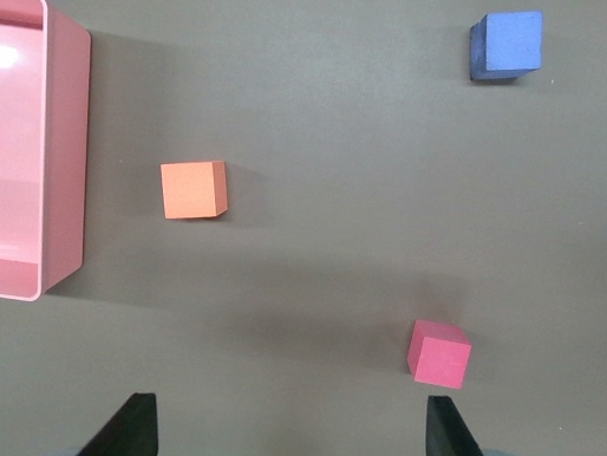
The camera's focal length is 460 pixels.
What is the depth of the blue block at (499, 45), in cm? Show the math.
Actual size ≈ 7.3 cm
Edge pixels: (471, 45), (541, 45)
Apparent size = 541 - 471 = 70 px
Distance from the camera = focal length * actual size / apparent size = 460 * 7.3 / 70 = 48.0 cm
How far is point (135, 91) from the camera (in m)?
0.56
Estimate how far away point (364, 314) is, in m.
0.60
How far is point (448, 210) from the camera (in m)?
0.58
